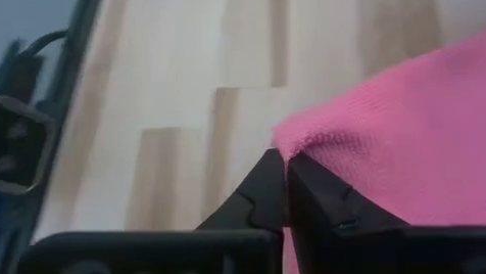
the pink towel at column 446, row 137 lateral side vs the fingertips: right
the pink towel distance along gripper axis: 0.051 metres
